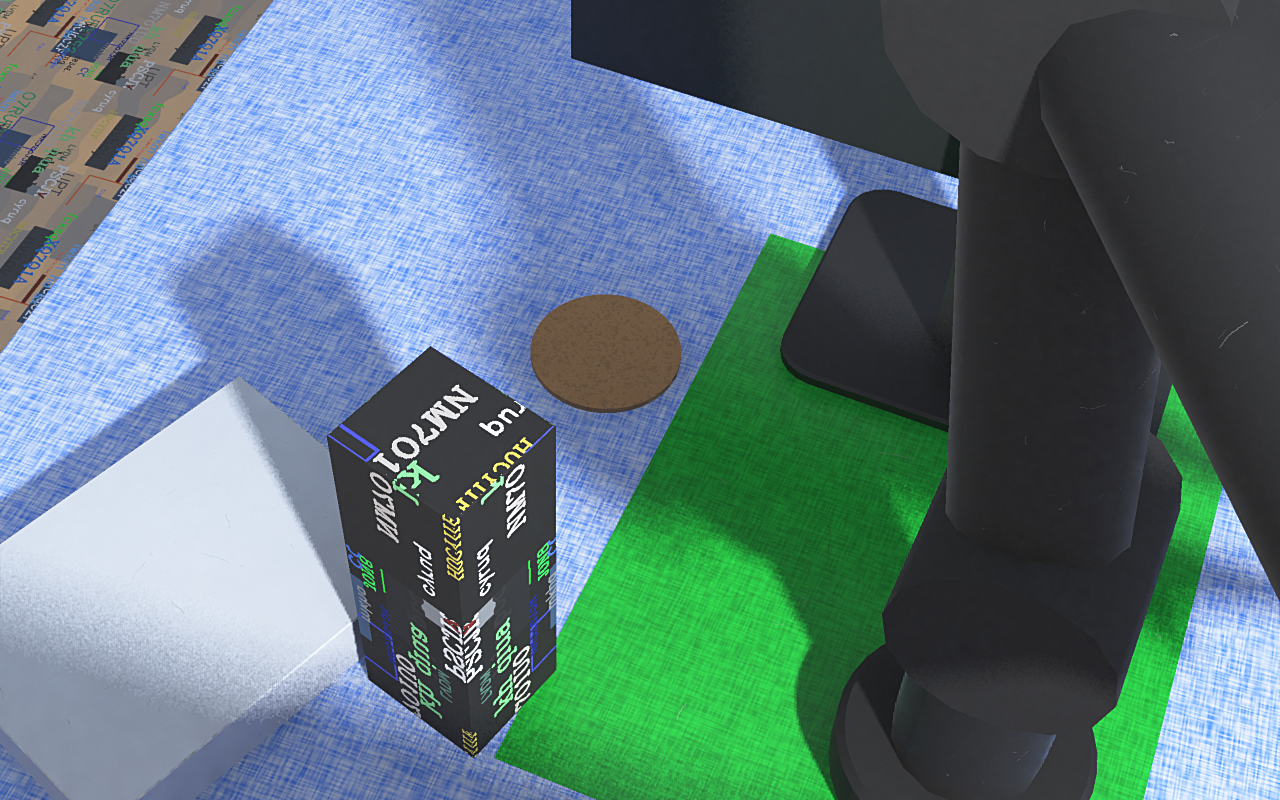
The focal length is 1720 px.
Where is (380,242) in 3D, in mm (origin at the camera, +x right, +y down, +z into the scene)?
(-160, -97, 1062)

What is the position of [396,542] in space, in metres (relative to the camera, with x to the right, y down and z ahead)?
(-0.104, 0.061, 0.735)

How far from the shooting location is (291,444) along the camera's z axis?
3.001 feet

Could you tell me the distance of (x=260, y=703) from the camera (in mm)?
822

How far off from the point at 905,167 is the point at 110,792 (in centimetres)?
62.9

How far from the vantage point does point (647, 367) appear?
1.001 metres

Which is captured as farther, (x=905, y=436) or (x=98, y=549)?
(x=905, y=436)

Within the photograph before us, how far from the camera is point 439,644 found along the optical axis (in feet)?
2.549

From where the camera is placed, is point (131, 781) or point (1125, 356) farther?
point (131, 781)

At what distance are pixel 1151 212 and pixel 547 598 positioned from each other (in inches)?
17.24

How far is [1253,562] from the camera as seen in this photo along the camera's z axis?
0.934 metres

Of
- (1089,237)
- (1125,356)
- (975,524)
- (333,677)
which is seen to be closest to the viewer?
(1089,237)

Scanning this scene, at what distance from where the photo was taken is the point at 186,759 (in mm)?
798

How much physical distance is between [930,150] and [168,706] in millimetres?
493

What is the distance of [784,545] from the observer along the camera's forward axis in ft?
3.049

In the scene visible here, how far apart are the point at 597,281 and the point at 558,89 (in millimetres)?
178

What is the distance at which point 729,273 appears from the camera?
1.056 m
